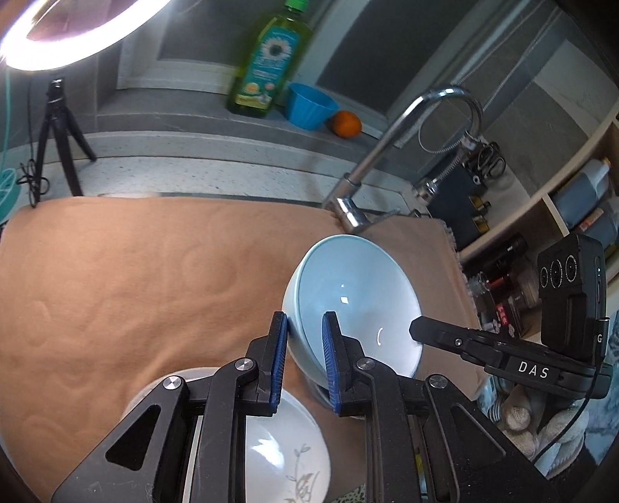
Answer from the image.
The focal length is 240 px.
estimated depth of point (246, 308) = 25 centimeters
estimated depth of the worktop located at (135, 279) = 20 centimeters
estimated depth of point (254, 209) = 33 centimeters
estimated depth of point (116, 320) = 17 centimeters
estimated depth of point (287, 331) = 11 centimeters
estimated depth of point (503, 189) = 48 centimeters
